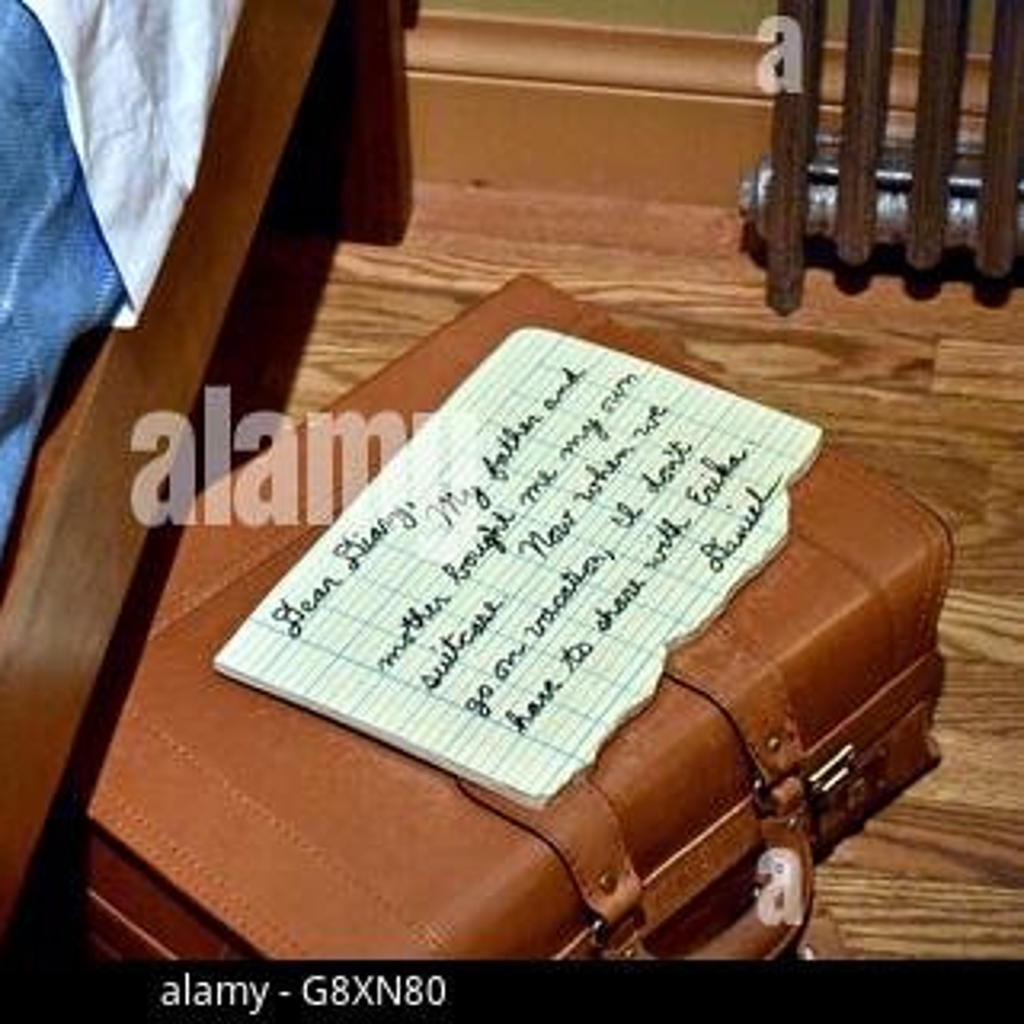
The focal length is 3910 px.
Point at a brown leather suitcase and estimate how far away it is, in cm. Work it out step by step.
Pixel: (488, 862)
Edges: (91, 843), (936, 657)
Size in pixels = √((936 − 91)² + (843 − 657)²) = 865 px
Actual size ≈ 41.4 cm
Distance from the camera = focal length × actual size ÷ size in pixels = 3910 × 41.4 ÷ 865 = 187.1 cm
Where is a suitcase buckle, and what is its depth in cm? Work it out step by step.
Pixel: (840, 788)
Edges: (820, 830), (856, 750)
Size in pixels = √((856 − 820)² + (830 − 750)²) = 88 px
Actual size ≈ 4.4 cm
Distance from the camera = focal length × actual size ÷ size in pixels = 3910 × 4.4 ÷ 88 = 195.5 cm
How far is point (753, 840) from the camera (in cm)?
190.0
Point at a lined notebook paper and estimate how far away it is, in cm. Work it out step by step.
Pixel: (529, 561)
Edges: (299, 702), (779, 414)
Size in pixels = √((779 − 299)² + (702 − 414)²) = 560 px
Actual size ≈ 27.6 cm
Distance from the camera = focal length × actual size ÷ size in pixels = 3910 × 27.6 ÷ 560 = 192.7 cm
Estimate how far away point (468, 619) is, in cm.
190.6
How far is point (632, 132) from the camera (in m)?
2.351
